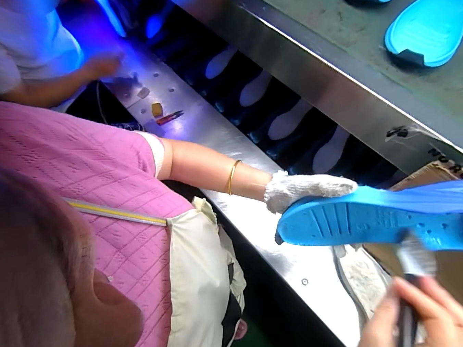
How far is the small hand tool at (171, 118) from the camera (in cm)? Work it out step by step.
Opposite edges: (156, 123), (183, 112)
Real size across the line of sight ~ 10.6 cm
Apparent size = sqrt((183 - 156)**2 + (123 - 112)**2) = 29 px
Focal length ~ 230 px
Depth = focal length * real size / apparent size = 230 * 10.6 / 29 = 84.1 cm
